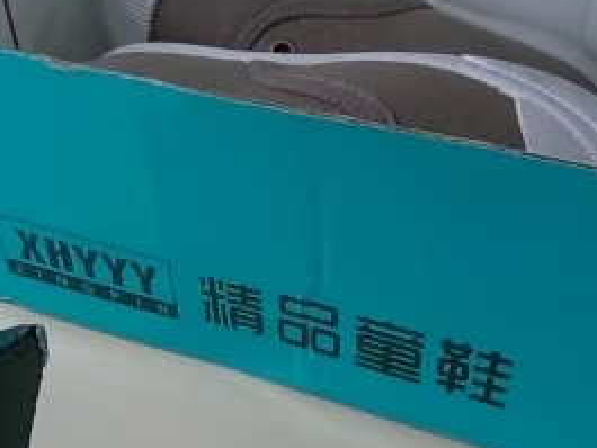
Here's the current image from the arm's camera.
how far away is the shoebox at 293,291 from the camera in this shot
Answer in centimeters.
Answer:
Approx. 18.7 cm
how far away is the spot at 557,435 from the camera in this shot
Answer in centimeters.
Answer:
Approx. 18.1 cm
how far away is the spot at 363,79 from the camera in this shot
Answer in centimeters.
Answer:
Approx. 20.9 cm
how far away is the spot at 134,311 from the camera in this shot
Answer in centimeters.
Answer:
Approx. 21.1 cm
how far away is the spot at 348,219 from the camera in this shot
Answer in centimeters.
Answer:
Approx. 17.0 cm
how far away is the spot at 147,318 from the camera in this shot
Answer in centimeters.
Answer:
Approx. 21.1 cm
